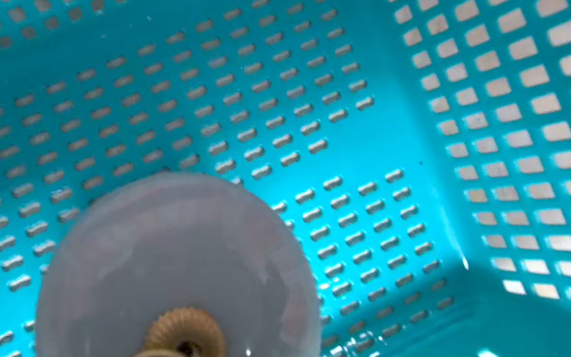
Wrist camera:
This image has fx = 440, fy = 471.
What's the as-the-crow-flies distance from the point at (x=397, y=264) to the point at (x=163, y=279), in cm? A rough figure will do. Number only.
Answer:
15
Need depth of the point at (x=361, y=258) from the camera. (Unit: cm) A rough figure will do. Number only.
Answer:
24
What's the distance to the point at (x=119, y=71) from the camera position, in cm? A rough figure will do. Number only.
Answer:
20
I'm wondering how far the point at (x=356, y=73) is from the point at (x=361, y=258). (Unit: cm) A rough figure will do. Number only.
Answer:
9
Depth reading at the point at (x=539, y=129), in cm? A rough figure will do. Number only.
Answer:
20
Estimate the distance that separates the point at (x=119, y=71) and the point at (x=539, y=129). (Unit: cm) A rough figure will do. Number only.
Answer:
17
